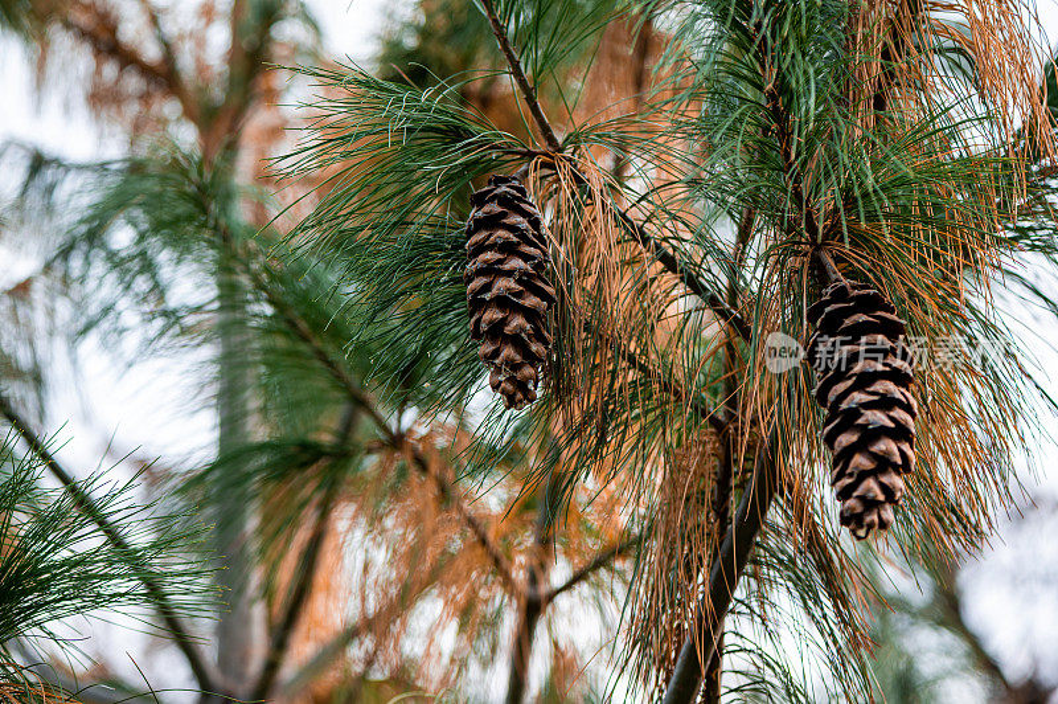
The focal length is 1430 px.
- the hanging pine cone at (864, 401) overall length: 5.1 inches
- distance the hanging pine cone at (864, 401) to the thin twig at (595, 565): 28.6 inches
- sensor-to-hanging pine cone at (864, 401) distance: 29.4 inches
